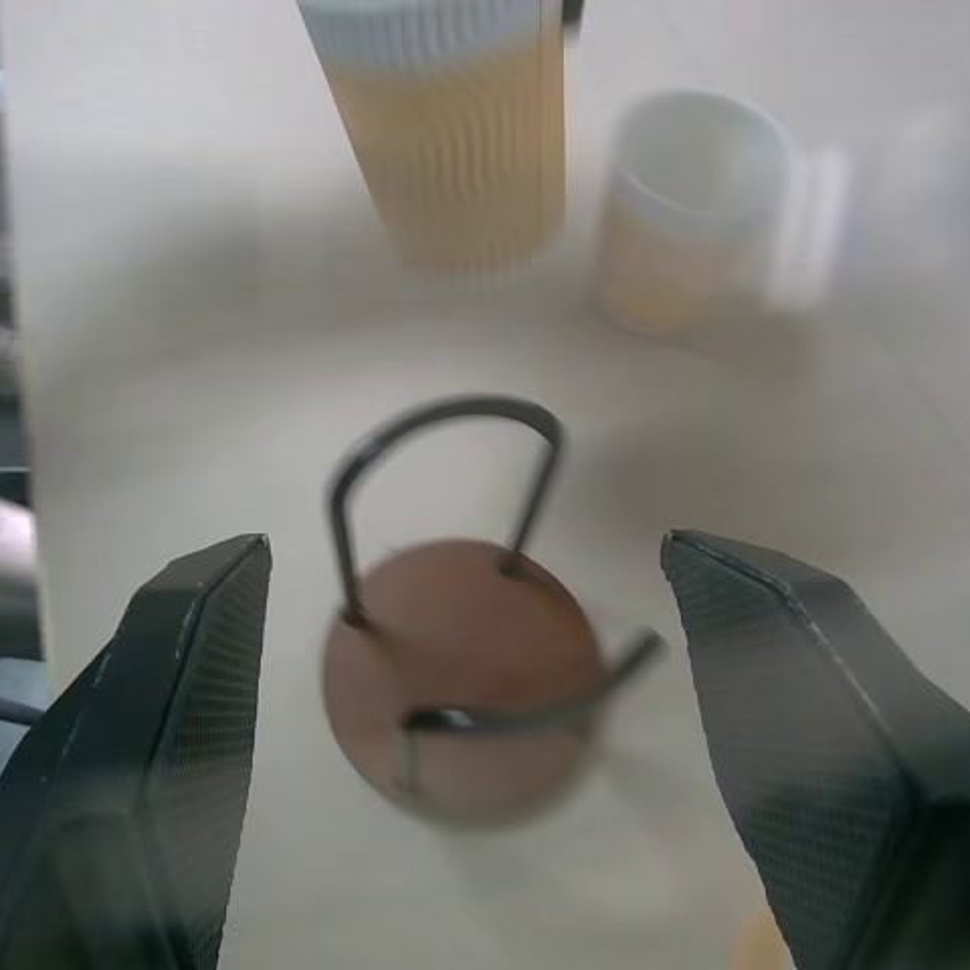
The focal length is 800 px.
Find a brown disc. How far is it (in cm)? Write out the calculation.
Location: (457, 635)
Edge pixels: (428, 814), (492, 547)
Size in the image = √((492 - 428)² + (814 - 547)²) = 275 px
True size ≈ 10.3 cm
Distance from the camera = focal length × true size / size in the image = 800 × 10.3 / 275 = 30.0 cm
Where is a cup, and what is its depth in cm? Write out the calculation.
Location: (700, 160)
Edge pixels: (661, 331), (718, 93)
Size in the image = √((718 - 661)² + (331 - 93)²) = 245 px
True size ≈ 10.2 cm
Distance from the camera = focal length × true size / size in the image = 800 × 10.2 / 245 = 33.3 cm
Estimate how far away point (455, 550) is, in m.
0.319
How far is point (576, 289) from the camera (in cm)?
38.9
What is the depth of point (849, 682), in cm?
6.5
